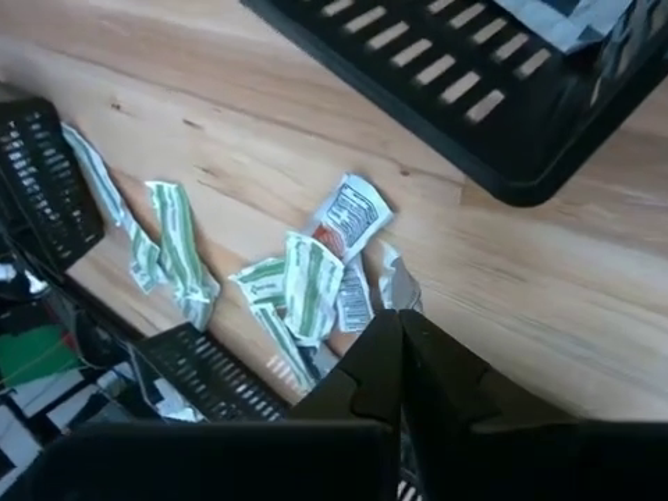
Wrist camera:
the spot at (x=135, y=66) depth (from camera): 0.25 meters
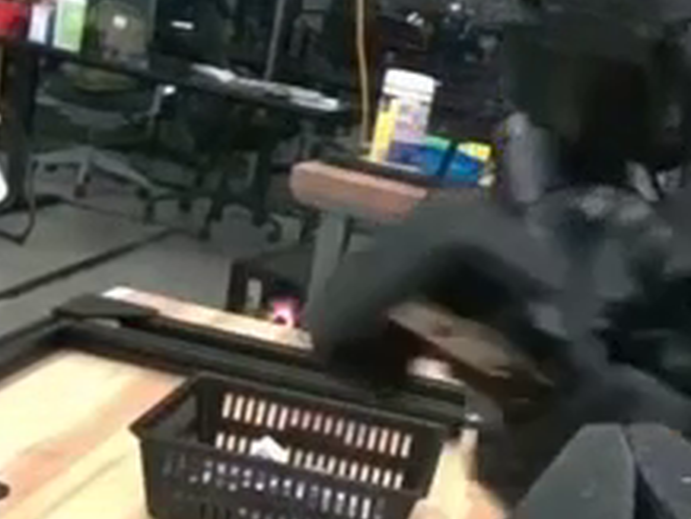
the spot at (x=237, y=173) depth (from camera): 3.94 meters
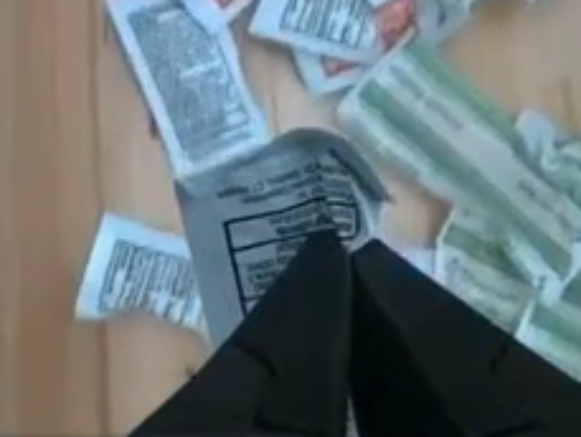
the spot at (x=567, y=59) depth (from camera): 0.27 meters
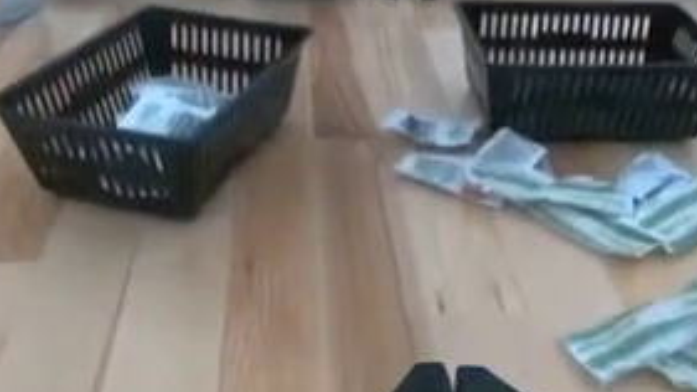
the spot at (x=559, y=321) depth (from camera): 0.34 meters
